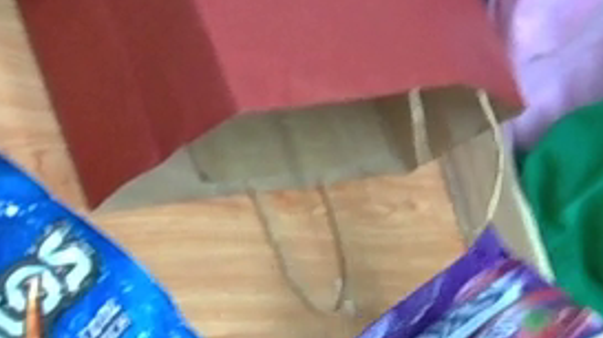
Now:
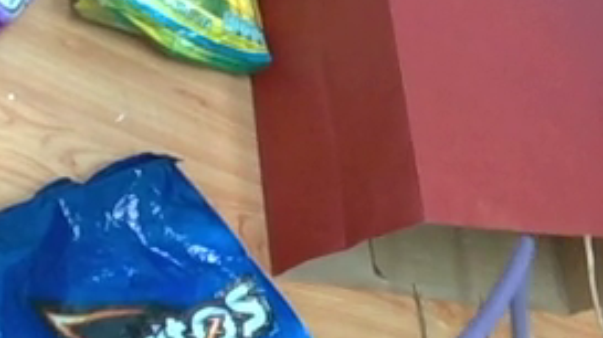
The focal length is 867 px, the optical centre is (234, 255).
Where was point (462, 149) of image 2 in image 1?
[265, 24]
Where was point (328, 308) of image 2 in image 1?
[158, 231]
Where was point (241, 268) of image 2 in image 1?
[49, 214]
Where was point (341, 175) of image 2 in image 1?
[137, 82]
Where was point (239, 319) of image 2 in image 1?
[60, 272]
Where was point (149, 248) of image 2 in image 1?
out of view
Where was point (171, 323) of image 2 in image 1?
out of view
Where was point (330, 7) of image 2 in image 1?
out of view
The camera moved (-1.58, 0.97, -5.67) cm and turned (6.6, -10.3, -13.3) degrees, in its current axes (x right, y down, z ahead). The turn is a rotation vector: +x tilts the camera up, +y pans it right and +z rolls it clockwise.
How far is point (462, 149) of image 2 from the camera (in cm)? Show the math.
Match in image 1: (265, 24)
Lens distortion: small
Corrected for the turn = (265, 24) rotated by (-6.6, 10.3, 13.3) degrees = (462, 154)
Disparity in y = 154 − 149 = 5 px, too small to triangulate
Estimated depth ≈ 46.4 cm
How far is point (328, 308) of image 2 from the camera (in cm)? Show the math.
Match in image 1: (158, 231)
Lens distortion: small
Corrected for the turn = (158, 231) rotated by (-6.6, 10.3, 13.3) degrees = (309, 332)
Disparity in y = 332 − 308 = 24 px
Pixels from centre = 332 − 255 = 77 px
Depth = (focal length × move down − pixels from centre × move ahead) ÷ disparity = (867 × 0.97 − 77 × (-5.67)) ÷ 24 = (840.99 − (-436.59)) ÷ 24 = 1277.58 ÷ 24 = 53.2 cm
